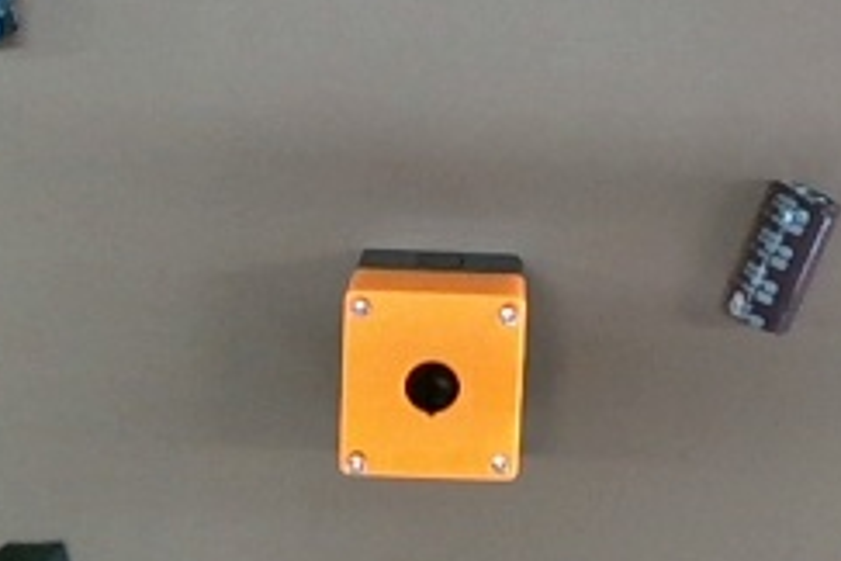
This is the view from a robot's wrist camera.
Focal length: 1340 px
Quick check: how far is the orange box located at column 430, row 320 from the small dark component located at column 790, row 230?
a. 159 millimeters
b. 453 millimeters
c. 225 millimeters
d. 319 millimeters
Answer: a.
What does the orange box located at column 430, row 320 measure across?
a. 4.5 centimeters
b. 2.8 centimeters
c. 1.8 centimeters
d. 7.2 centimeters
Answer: d.
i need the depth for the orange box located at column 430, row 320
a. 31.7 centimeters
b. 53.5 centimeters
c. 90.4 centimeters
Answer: b.
